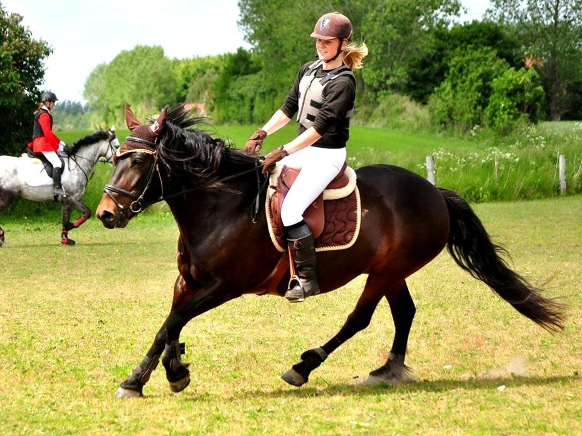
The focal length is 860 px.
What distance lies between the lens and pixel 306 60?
7800 centimetres

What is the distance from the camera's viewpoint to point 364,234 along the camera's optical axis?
6.76 m

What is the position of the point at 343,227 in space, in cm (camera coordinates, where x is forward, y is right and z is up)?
(666, 40, -7)

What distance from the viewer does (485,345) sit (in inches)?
321

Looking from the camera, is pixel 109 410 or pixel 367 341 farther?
pixel 367 341

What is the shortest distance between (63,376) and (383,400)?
2.66 meters

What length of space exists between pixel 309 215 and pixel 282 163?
0.47m

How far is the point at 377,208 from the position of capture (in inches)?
271

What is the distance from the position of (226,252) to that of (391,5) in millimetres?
72143

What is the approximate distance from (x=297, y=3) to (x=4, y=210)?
2313 inches

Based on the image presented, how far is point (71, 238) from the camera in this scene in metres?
19.1

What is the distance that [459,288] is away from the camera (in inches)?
455

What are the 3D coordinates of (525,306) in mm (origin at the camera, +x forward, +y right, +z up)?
(7358, 2003, -752)

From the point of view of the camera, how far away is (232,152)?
6.48m

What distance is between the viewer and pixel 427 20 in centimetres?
7699

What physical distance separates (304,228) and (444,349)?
2.43m

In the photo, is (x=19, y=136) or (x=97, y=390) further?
(x=19, y=136)

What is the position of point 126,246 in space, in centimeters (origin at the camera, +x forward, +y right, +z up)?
(1735, -331, -57)

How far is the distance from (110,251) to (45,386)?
993 centimetres

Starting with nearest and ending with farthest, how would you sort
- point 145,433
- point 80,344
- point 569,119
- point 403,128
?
point 145,433 → point 80,344 → point 403,128 → point 569,119

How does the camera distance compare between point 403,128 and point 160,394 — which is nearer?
point 160,394

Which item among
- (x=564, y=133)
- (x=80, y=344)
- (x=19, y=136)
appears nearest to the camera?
(x=80, y=344)

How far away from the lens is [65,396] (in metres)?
6.33
